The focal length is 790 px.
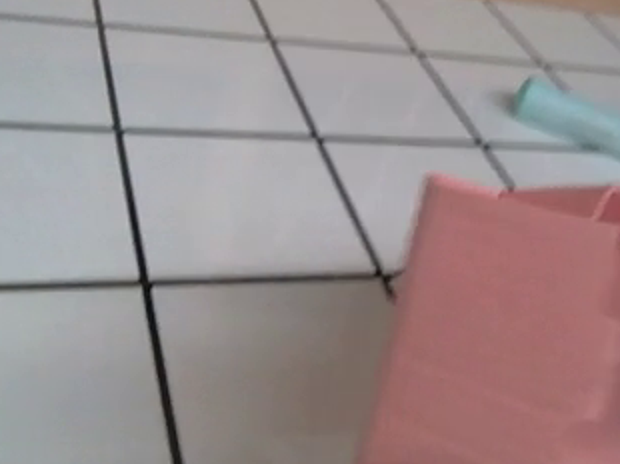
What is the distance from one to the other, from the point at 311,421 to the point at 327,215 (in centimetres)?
11.5

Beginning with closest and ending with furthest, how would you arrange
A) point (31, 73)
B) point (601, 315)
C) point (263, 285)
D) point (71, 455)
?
point (601, 315) < point (71, 455) < point (263, 285) < point (31, 73)

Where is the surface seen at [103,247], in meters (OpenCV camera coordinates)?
(-0.081, 0.006, 0.311)

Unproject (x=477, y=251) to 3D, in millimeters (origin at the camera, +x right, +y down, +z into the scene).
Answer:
(31, 4, 148)

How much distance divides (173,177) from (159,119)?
0.045m

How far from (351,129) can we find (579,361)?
0.975 ft

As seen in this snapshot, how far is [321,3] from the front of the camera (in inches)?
21.02

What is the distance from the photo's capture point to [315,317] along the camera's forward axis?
31.0cm

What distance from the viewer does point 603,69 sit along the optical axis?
57.0cm

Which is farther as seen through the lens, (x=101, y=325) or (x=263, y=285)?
(x=263, y=285)

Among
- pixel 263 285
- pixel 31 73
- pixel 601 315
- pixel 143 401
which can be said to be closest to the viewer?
pixel 601 315

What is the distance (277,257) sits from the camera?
33.1 centimetres

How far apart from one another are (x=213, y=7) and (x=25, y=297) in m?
0.265

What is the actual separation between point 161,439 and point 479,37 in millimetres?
401

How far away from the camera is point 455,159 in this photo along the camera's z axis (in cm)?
42.4

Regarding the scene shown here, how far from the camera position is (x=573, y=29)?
61.5cm

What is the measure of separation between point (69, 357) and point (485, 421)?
0.167 meters

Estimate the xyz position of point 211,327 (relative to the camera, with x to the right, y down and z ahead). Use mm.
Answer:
(-36, 35, 294)

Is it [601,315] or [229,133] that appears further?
[229,133]

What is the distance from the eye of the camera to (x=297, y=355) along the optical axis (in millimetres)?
293

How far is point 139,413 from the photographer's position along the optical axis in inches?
10.16

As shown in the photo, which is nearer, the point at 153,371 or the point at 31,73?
the point at 153,371

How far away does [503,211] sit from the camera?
0.479 ft
